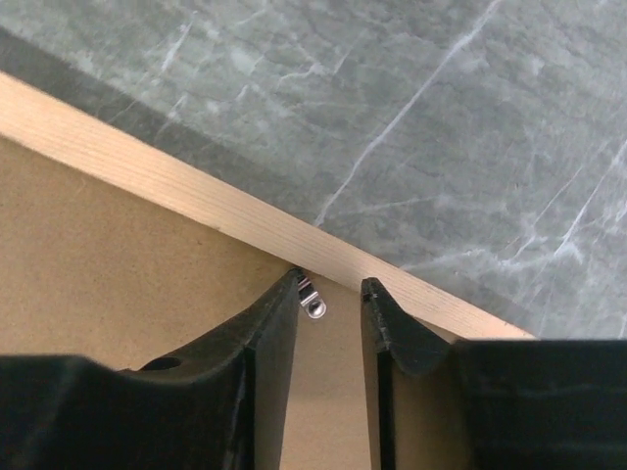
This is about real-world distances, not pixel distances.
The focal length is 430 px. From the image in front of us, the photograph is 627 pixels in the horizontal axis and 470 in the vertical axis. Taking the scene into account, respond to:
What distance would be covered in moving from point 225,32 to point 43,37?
0.171 feet

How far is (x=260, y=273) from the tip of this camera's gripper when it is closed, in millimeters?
27

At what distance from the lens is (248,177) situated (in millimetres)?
154

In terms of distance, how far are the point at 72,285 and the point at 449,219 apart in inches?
5.80

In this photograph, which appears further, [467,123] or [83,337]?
[467,123]

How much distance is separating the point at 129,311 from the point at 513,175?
17.4 cm

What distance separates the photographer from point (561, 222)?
214mm

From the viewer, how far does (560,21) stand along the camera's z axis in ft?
0.627

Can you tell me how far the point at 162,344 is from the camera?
0.150m

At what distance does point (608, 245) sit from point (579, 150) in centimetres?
6.3

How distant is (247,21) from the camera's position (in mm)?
145

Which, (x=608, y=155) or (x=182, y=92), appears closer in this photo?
(x=182, y=92)

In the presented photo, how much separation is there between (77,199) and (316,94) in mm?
87

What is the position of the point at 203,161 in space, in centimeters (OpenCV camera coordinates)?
(-3.7, -2.5, 14.8)

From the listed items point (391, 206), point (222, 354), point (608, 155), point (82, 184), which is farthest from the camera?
point (608, 155)

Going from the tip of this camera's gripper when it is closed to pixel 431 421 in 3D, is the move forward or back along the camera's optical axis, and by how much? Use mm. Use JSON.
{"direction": "back", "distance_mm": 104}

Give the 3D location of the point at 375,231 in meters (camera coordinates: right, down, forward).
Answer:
(0.026, -0.001, 0.176)

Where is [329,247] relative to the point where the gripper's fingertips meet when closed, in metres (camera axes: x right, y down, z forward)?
(0.000, -0.013, 0.015)

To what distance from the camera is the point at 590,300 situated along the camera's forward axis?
23.3 cm

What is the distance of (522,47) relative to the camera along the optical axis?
0.186 metres

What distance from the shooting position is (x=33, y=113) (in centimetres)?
12.4

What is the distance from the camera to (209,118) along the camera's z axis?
14.6 cm

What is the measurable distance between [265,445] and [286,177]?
95 millimetres

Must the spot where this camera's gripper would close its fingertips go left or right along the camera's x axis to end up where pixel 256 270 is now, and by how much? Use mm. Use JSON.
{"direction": "left", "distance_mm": 27}

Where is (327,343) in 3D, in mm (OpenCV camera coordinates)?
(6, 44, 172)

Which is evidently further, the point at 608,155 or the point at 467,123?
the point at 608,155

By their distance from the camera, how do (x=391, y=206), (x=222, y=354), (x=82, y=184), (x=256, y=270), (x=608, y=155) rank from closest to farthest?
1. (x=222, y=354)
2. (x=82, y=184)
3. (x=256, y=270)
4. (x=391, y=206)
5. (x=608, y=155)
